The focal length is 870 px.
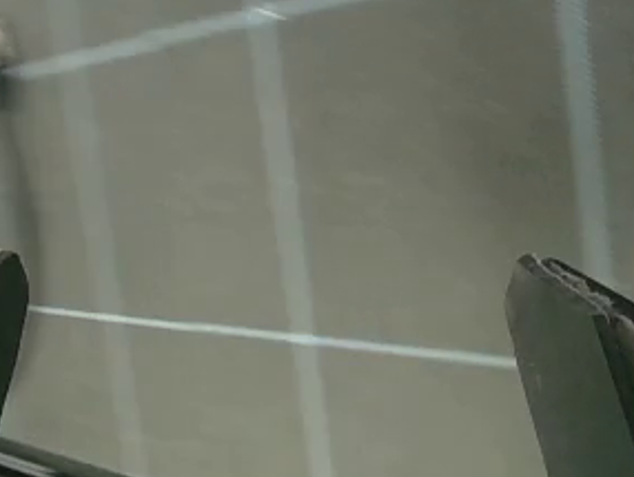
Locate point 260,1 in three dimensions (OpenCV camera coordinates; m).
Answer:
(-0.018, -0.077, 0.276)

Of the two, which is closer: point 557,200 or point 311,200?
point 557,200

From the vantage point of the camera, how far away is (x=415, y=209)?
0.838 ft

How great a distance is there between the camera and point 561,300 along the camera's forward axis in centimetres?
13.2

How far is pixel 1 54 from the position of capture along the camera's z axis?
38.2cm

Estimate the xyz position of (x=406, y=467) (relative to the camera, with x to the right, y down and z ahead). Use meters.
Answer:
(0.028, 0.071, 0.279)

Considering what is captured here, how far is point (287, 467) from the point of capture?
316 mm

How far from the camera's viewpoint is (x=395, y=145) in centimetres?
25.5

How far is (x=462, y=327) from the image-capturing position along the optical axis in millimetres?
254

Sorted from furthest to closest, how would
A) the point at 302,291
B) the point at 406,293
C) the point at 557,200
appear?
the point at 302,291, the point at 406,293, the point at 557,200

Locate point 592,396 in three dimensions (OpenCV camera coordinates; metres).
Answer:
(0.036, 0.021, 0.118)

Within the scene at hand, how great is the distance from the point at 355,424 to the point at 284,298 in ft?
0.16

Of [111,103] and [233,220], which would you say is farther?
[111,103]

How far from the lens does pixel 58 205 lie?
1.236 feet

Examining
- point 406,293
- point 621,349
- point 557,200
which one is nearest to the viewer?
point 621,349

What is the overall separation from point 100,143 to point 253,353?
10.8cm

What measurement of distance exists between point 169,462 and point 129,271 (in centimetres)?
8.1

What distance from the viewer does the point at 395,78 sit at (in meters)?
0.25

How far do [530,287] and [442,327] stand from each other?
112 mm

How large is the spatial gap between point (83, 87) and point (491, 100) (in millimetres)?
185

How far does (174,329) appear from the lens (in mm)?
342

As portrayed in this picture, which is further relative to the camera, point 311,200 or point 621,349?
point 311,200
